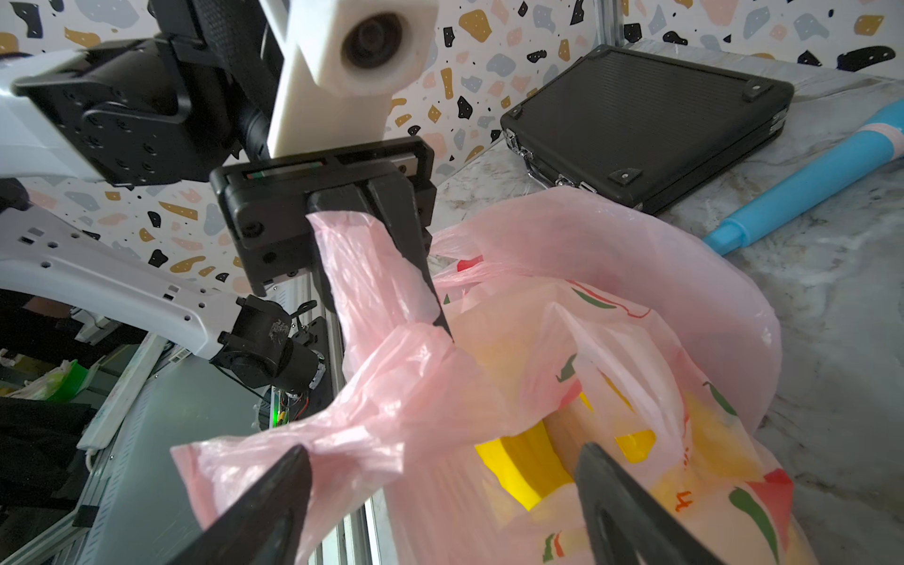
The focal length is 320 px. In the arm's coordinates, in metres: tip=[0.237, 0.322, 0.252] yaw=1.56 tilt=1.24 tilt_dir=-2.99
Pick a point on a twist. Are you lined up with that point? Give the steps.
Twist: pixel (415, 376)
Spot straight below the gripper: (569, 541)
Gap right in the picture ≈ -0.001 m
Gap up in the picture ≈ 0.016 m
Picture right, in the arm's axes = (cos(yaw), sin(yaw)) = (cos(1.56), sin(1.56)) = (0.011, 1.000)
Picture up, in the arm's axes = (-sin(yaw), cos(yaw)) = (-1.000, 0.011)
Move = gap right · picture right + gap up · picture up = -0.001 · (0.011, 1.000) + 0.016 · (-1.000, 0.011) = (-0.016, -0.001) m
Goal = tip + move = (0.237, 0.322) + (-0.016, -0.001) = (0.221, 0.321) m
Distance to move = √((-0.016)² + (-0.001)²) = 0.016 m
Lined up (within 0.02 m)? 0.016 < 0.02, so yes
